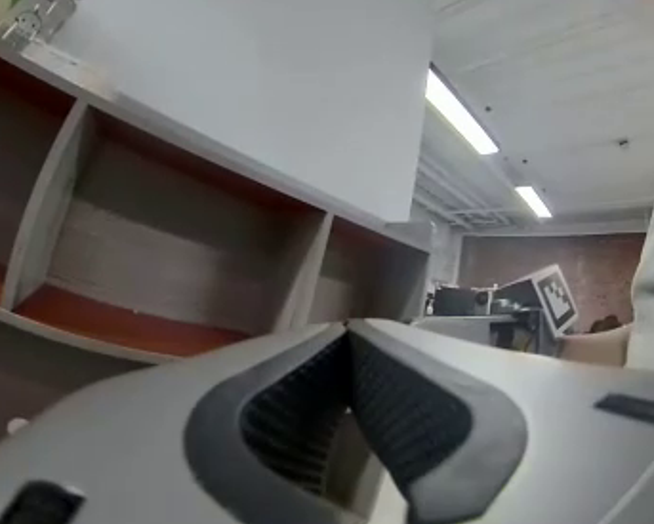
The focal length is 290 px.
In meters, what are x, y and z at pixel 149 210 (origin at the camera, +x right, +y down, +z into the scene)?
(-0.236, -0.058, 0.345)

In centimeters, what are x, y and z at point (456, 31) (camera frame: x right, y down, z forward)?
(86.7, -145.1, 136.7)

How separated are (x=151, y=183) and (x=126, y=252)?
96 mm

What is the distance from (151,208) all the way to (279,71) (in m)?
0.317

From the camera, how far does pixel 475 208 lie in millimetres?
4320

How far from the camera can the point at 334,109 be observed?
50.9 cm

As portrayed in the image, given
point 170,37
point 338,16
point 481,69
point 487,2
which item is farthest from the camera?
point 481,69

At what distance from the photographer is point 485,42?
1.387 metres

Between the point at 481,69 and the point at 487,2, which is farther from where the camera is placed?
the point at 481,69

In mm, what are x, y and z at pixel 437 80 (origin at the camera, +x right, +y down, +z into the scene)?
(663, -1031, 1386)

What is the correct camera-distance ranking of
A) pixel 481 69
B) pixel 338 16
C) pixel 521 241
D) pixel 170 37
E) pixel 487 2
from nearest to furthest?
pixel 170 37, pixel 338 16, pixel 487 2, pixel 481 69, pixel 521 241

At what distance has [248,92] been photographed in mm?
400

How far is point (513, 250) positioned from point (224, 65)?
5416mm

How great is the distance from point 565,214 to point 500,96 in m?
3.256

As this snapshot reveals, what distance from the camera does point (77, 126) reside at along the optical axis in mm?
192

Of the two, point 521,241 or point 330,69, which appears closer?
point 330,69

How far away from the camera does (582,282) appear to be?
3.734m

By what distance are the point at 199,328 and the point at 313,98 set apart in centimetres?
43.7

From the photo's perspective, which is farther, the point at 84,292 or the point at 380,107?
the point at 380,107

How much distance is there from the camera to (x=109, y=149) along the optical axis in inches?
11.71

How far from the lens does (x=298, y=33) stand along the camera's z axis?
1.419 feet

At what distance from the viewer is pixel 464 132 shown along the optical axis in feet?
5.986

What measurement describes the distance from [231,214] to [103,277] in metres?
0.194
